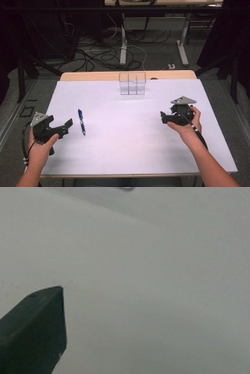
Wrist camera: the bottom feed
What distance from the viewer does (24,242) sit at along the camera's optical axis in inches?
9.60

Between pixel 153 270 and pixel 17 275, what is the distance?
109 mm

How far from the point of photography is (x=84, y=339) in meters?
0.20

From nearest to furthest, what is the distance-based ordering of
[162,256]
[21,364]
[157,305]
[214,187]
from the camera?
[21,364], [157,305], [162,256], [214,187]

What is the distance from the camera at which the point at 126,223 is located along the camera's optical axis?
0.26 metres

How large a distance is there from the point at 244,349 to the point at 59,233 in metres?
0.18

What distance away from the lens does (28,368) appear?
7.4 cm

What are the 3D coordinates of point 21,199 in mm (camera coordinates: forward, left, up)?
(275, 99, 78)

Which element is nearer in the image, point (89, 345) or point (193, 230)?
point (89, 345)

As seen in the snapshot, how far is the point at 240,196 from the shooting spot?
29.6 centimetres

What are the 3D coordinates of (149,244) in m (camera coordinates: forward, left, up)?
(0.249, -0.023, 0.032)

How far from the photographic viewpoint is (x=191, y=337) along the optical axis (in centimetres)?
20.0

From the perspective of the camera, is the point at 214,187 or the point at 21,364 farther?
the point at 214,187

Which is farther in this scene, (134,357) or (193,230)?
(193,230)

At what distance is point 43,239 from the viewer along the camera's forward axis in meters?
0.25

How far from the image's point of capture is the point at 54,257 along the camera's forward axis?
9.28 inches

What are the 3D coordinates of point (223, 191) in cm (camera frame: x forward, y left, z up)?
(29.9, -10.9, 9.8)

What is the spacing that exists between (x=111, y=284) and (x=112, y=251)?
0.114ft

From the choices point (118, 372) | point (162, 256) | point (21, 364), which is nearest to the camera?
point (21, 364)

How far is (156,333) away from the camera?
20.0 cm

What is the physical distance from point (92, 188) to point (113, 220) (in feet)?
0.17

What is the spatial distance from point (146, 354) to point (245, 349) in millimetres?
73
